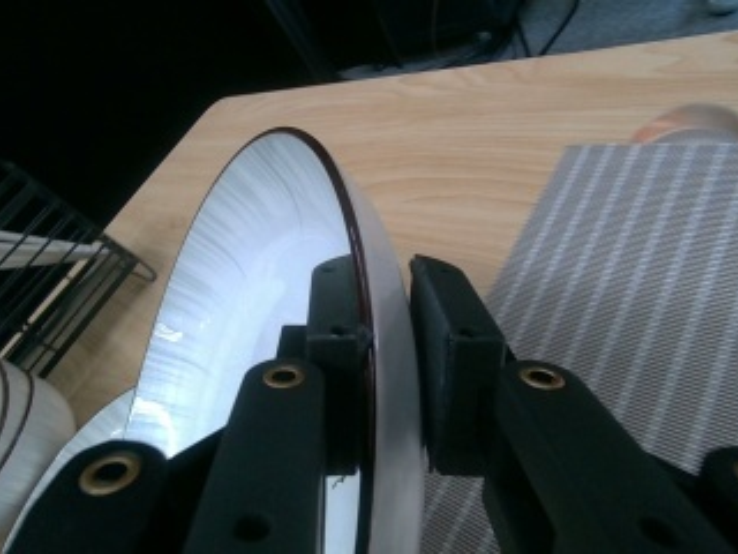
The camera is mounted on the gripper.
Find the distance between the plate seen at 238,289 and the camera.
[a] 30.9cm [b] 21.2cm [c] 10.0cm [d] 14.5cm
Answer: b
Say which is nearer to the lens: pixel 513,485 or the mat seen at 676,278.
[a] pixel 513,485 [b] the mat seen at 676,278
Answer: a
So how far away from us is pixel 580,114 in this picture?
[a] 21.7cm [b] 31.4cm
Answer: b
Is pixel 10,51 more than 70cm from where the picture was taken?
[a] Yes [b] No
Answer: a
